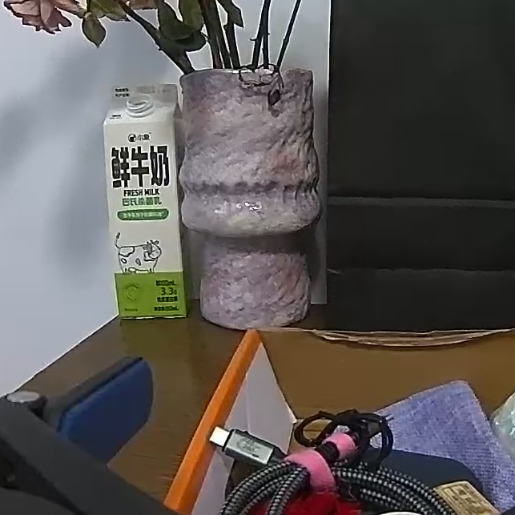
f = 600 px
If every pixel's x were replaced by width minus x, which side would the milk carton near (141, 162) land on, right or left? Right.
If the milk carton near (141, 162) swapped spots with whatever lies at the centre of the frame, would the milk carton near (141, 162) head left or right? Right.
